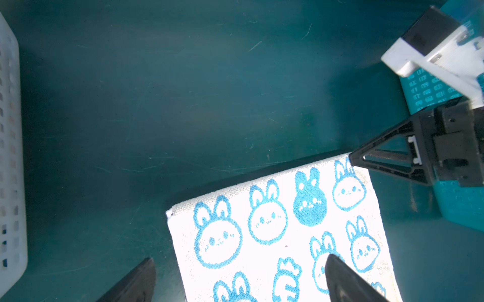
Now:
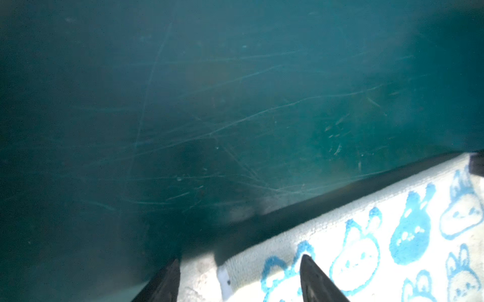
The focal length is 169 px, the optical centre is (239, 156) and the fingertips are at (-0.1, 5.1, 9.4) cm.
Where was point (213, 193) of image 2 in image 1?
[170, 167]
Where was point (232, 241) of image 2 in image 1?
[181, 197]
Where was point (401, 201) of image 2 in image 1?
[292, 177]
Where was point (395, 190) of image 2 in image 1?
[287, 170]
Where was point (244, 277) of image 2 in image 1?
[181, 212]
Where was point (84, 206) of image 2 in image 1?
[94, 169]
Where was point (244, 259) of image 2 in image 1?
[183, 203]
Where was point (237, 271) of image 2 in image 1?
[177, 208]
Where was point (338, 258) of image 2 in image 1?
[253, 214]
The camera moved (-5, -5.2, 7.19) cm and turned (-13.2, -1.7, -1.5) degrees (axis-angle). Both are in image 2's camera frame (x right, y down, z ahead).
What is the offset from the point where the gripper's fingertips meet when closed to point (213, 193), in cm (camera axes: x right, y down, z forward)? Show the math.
Match in image 1: (170, 167)
Lens distortion: small
With the camera's turn undone = (170, 167) rotated by (13.2, 1.7, 1.5) degrees = (175, 126)
Shift in y = 126 - 193 = -67 px
Pixels from centre = 126 - 156 = -30 px
Depth = (focal length * move down - pixels from centre * move ahead) / shift = (169 * (-5.2) - (-30) * 7.19) / (-67) = (-878.8 - (-215.7)) / (-67) = -663.1 / (-67) = 9.9 cm
Right of the camera: about -1.5 cm
Down from the camera: about 2.0 cm
Offset = (right, down, depth) - fingertips = (-1.5, 2.0, 9.9) - (-0.1, 5.1, 9.4) = (-1.4, -3.1, 0.5) cm
Between the fingers? no
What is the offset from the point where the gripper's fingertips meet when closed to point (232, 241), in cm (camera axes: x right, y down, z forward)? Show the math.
Match in image 1: (181, 197)
Lens distortion: small
With the camera's turn undone = (181, 197) rotated by (13.2, 1.7, 1.5) degrees = (188, 156)
Shift in y = 156 - 241 = -85 px
Pixels from centre = 156 - 156 = 0 px
Depth = (focal length * move down - pixels from centre * move ahead) / shift = (169 * (-5.2) - 0 * 7.19) / (-85) = (-878.8 - 0) / (-85) = -878.8 / (-85) = 10.3 cm
Right of the camera: about -0.5 cm
Down from the camera: about 4.9 cm
Offset = (right, down, depth) - fingertips = (-0.5, 4.9, 10.3) - (-0.1, 5.1, 9.4) = (-0.4, -0.2, 0.9) cm
Between the fingers? maybe
